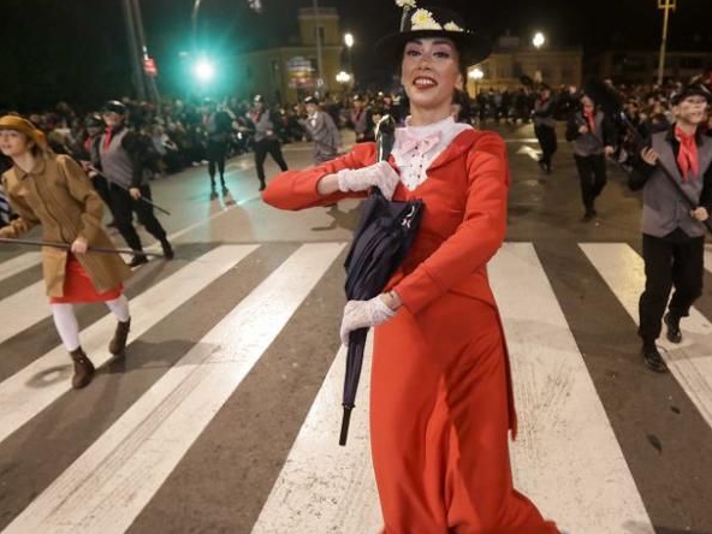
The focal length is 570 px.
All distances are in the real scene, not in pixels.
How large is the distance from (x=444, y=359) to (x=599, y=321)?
11.9 ft

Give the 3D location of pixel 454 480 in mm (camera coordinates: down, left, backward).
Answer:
(781, -361, -1984)

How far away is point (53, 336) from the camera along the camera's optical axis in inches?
232

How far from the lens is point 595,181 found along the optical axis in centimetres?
894

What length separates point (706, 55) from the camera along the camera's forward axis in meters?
73.0

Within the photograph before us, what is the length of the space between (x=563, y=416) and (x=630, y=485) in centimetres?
74

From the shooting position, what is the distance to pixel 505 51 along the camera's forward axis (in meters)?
80.1

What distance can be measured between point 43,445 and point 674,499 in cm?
391

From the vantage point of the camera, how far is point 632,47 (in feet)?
253

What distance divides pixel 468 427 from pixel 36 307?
6234mm

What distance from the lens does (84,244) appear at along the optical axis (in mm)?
4677

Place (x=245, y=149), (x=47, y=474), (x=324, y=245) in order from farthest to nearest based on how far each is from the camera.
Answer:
(x=245, y=149)
(x=324, y=245)
(x=47, y=474)

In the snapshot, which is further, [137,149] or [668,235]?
[137,149]

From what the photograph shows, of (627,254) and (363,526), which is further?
(627,254)

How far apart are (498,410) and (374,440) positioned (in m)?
0.47

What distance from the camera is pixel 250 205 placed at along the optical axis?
1173 cm

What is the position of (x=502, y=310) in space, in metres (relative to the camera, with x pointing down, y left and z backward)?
(0.43, -1.44, -5.38)

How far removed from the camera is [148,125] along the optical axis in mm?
17007

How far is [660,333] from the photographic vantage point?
15.4ft

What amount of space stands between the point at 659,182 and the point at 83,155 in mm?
12934

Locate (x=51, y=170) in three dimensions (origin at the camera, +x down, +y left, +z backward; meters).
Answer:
(-0.72, 2.30, -4.76)

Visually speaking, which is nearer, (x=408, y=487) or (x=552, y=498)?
(x=408, y=487)

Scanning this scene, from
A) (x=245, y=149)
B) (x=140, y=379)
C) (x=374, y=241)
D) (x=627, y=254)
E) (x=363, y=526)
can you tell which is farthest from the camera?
(x=245, y=149)
